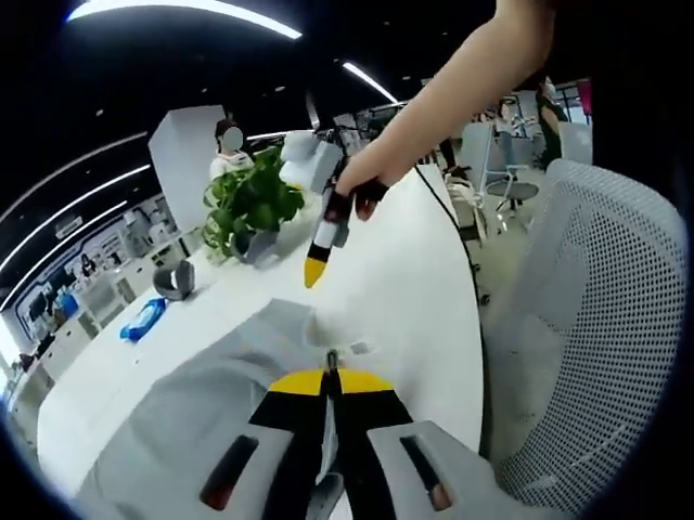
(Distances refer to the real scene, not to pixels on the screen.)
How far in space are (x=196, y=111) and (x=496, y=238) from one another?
4387mm

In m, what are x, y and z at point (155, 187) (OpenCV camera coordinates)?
(-4.329, -1.800, 3.927)

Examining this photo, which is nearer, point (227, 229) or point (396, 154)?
point (396, 154)

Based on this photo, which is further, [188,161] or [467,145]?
[188,161]

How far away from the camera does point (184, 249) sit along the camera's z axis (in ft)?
10.976

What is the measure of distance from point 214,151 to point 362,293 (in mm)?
3726

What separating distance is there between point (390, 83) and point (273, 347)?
18.605ft

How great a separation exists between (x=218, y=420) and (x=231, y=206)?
0.554 meters

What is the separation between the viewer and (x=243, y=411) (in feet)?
0.670

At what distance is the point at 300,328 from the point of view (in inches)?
12.47

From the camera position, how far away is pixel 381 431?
0.189 feet

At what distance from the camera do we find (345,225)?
0.936 feet

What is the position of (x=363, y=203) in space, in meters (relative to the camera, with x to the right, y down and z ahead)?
(0.033, -0.079, 0.291)

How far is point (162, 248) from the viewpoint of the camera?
2.320 meters

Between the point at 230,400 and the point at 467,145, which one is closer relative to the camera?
the point at 230,400

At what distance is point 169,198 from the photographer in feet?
10.045

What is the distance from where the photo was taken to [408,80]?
3737mm

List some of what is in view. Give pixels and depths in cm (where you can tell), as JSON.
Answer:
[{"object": "potted plant", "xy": [251, 206], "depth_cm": 59.6}, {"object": "mesh chair", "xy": [607, 326]}, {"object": "white bench", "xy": [413, 282], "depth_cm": 33.8}, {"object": "grey towel", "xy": [205, 395], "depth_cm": 23.0}, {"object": "blue packet", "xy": [142, 321]}, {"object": "small white label", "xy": [349, 350], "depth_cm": 25.6}]
